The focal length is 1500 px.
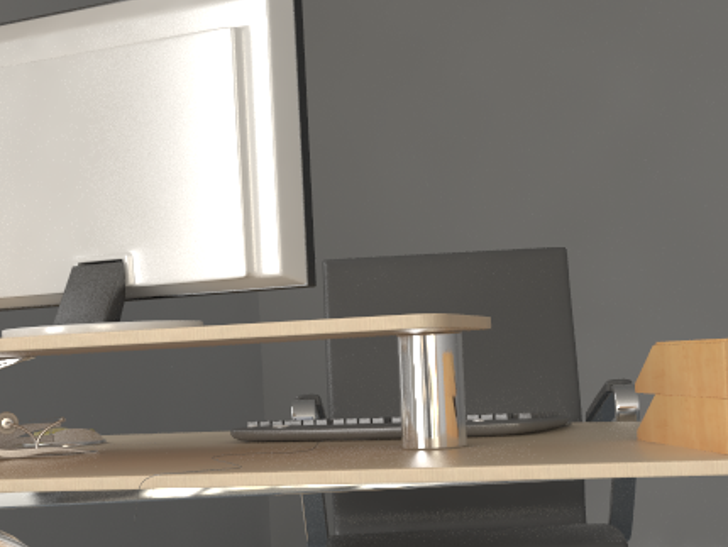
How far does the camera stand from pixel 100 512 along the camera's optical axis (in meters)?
4.69

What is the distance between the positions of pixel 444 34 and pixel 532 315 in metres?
3.46

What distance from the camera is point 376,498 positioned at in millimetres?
2875

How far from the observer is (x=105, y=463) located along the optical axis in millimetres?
1837

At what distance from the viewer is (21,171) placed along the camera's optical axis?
6.21 feet

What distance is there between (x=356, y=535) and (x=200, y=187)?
0.92 meters

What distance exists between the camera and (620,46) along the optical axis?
6.06 m

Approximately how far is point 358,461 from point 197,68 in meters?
0.50

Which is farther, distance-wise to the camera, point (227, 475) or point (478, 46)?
point (478, 46)

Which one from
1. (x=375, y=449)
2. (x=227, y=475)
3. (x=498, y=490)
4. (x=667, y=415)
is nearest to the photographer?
(x=227, y=475)

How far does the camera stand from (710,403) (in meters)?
1.56

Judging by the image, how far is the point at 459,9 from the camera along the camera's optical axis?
20.4 ft

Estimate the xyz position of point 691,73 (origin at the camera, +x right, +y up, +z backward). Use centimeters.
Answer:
(127, 77, -599)

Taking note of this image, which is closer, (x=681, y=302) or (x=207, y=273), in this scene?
(x=207, y=273)

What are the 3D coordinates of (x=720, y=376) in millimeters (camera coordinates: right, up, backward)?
(358, -105, -1527)

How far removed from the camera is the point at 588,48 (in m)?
6.10

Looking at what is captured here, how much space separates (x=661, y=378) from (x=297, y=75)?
1.79ft

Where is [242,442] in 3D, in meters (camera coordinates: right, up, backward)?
(-0.18, -0.25, -2.16)

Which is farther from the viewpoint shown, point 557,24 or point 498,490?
point 557,24

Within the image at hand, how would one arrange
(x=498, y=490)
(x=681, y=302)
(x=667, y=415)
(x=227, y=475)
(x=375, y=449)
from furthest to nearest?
(x=681, y=302) → (x=498, y=490) → (x=375, y=449) → (x=667, y=415) → (x=227, y=475)

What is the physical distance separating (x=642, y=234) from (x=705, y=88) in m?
0.61

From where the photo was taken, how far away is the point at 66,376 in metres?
4.53

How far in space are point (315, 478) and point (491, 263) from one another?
148 cm
